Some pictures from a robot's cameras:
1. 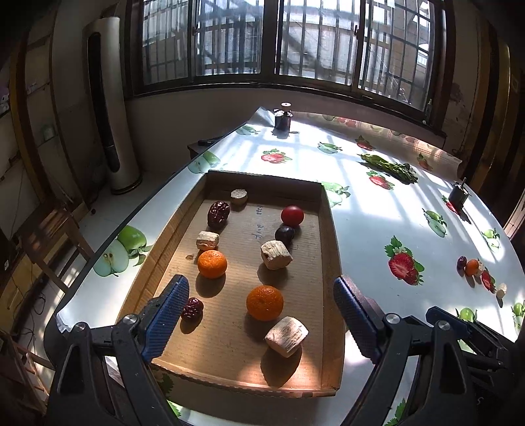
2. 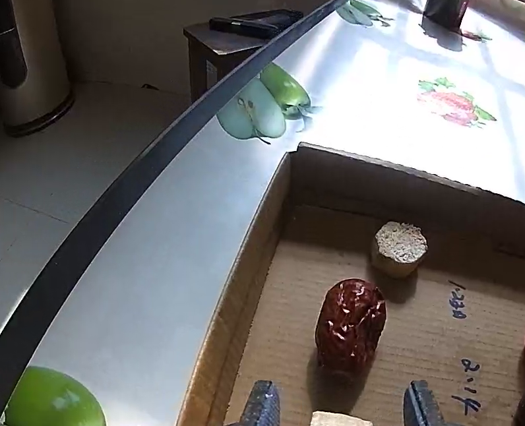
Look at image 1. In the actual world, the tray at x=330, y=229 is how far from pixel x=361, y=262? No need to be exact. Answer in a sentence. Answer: The 3D distance between the tray at x=330, y=229 and pixel x=361, y=262 comes to 7cm.
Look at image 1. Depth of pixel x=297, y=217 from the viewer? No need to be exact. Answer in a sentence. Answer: From where the picture was taken, pixel x=297, y=217 is about 27cm away.
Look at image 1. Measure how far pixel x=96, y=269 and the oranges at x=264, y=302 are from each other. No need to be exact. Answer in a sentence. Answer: The real-world distance between pixel x=96, y=269 and the oranges at x=264, y=302 is approximately 22cm.
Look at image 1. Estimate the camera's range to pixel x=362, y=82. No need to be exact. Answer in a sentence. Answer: Along the camera's viewing axis, pixel x=362, y=82 is 101cm out.
